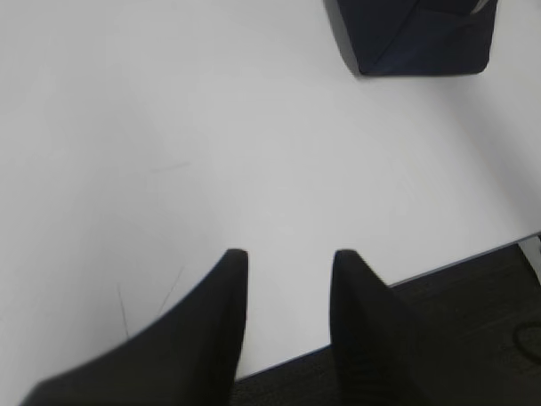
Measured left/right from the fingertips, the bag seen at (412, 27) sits 11 cm to the right.
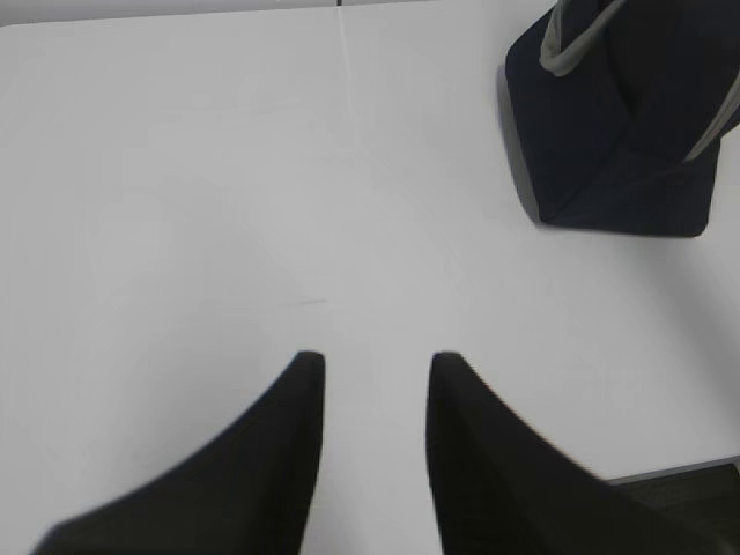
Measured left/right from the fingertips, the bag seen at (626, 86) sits 18 cm to the right.
